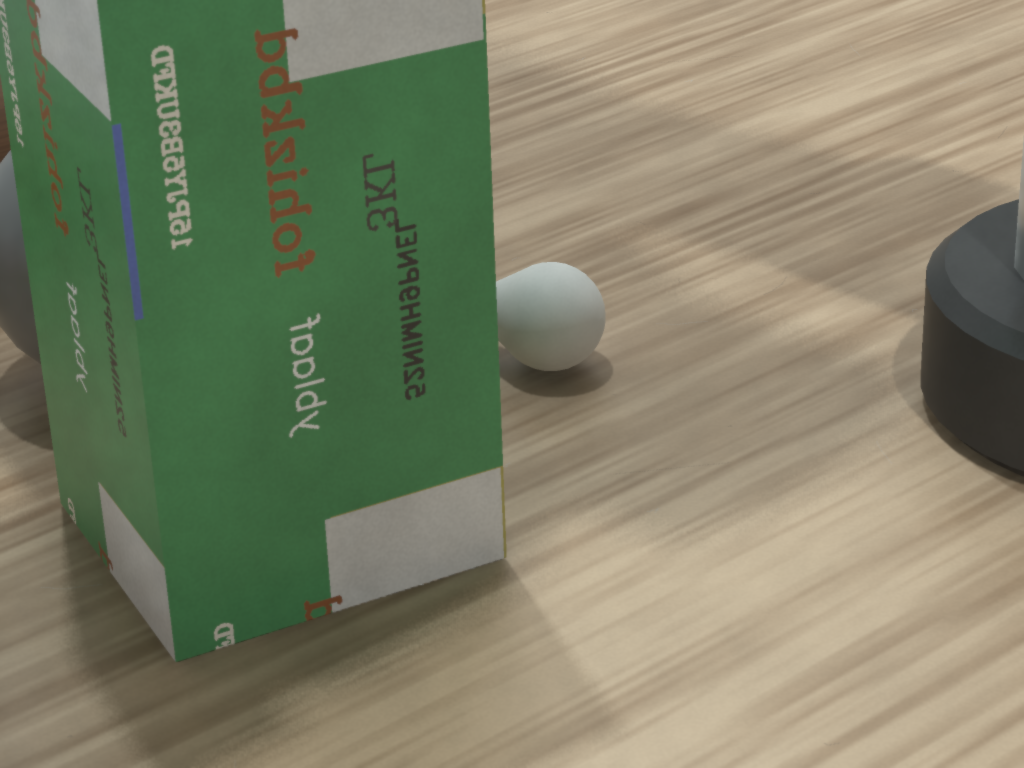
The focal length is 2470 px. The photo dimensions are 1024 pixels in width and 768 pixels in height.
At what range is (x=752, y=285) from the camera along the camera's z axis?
2.076 ft

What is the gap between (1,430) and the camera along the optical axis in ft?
1.90

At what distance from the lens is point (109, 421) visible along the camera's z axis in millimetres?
491

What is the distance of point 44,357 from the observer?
1.728 feet

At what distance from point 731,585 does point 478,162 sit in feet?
0.35

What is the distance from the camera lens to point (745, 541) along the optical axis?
0.53 meters

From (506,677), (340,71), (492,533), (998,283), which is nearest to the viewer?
(340,71)

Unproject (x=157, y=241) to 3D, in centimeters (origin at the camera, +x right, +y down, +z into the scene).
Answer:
(-6.5, -2.6, 45.1)

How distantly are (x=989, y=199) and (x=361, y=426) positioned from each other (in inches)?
9.86

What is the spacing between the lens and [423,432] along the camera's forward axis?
0.50m

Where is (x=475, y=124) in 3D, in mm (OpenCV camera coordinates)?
(-7, -50, 474)

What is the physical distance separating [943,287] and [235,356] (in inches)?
6.81

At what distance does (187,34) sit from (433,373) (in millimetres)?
93

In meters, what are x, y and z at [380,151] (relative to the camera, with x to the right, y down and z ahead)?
(-0.025, -0.044, 0.466)

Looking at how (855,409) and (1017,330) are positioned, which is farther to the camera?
(855,409)

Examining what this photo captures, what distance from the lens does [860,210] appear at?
67.0 cm

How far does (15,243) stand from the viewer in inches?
22.04

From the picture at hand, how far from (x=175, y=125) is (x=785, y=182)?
0.920 feet

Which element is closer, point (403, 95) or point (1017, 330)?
point (403, 95)

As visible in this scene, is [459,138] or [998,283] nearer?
[459,138]

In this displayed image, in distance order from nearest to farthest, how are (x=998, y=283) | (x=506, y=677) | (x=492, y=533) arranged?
(x=506, y=677) → (x=492, y=533) → (x=998, y=283)

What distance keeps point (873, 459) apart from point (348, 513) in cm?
12.8

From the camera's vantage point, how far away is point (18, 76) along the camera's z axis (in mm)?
486
